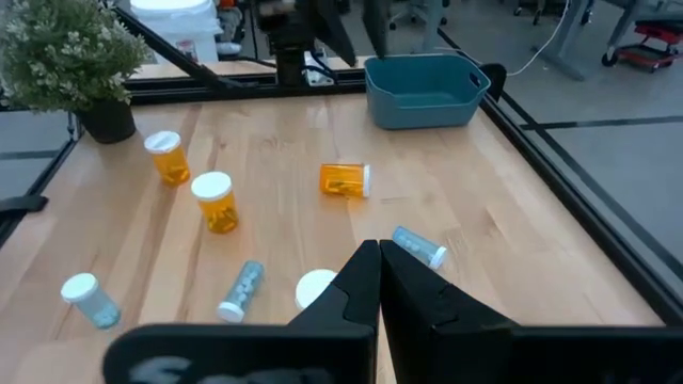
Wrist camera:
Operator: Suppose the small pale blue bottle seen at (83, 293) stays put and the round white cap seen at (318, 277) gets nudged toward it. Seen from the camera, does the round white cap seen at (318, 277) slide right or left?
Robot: left
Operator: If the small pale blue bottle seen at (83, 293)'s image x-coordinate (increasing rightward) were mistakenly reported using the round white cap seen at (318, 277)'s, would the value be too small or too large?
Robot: too large
